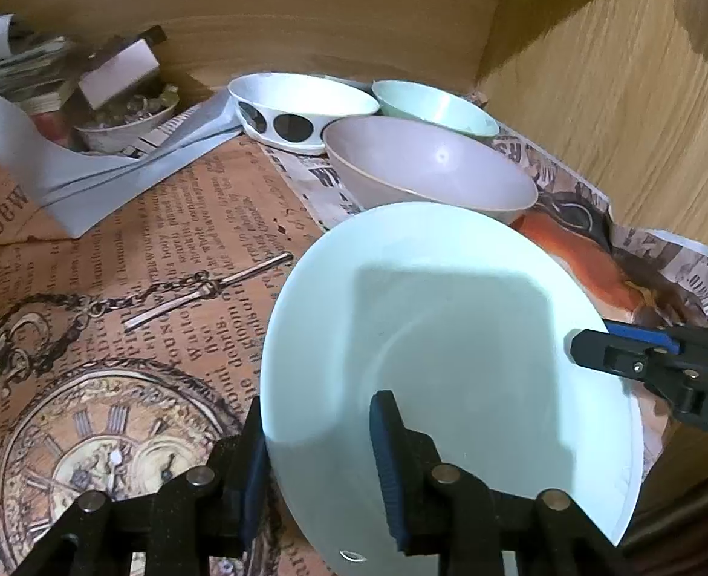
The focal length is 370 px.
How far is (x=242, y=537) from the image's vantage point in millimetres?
60

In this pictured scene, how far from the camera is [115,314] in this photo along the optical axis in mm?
169

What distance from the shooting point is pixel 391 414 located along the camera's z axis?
104 millimetres

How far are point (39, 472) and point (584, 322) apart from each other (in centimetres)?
27.8

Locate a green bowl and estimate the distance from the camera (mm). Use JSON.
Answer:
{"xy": [434, 106], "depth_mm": 413}

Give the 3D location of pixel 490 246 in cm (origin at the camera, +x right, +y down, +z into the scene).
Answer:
(6.9, -2.1, 17.9)

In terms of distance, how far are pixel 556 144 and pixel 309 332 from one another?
0.417 meters

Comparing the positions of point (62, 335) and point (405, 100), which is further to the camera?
point (405, 100)

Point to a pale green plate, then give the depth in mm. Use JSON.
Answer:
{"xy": [446, 365], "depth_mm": 148}

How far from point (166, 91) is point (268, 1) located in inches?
5.92

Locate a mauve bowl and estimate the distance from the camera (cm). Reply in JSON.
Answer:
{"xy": [434, 172], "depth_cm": 30.5}

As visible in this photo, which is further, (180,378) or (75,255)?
(75,255)

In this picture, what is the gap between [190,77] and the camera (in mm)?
327

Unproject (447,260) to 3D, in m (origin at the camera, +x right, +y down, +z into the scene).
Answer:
(0.044, -0.013, 0.170)

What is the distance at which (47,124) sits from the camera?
0.201 m

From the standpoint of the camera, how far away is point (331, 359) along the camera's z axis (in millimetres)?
124

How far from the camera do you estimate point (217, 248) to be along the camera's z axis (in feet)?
0.714

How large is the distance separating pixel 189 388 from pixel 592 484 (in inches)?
7.49

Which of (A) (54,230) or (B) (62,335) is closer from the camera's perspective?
(B) (62,335)

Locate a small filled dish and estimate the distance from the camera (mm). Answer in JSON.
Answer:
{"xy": [126, 118], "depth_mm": 250}

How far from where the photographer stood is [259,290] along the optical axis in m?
0.199
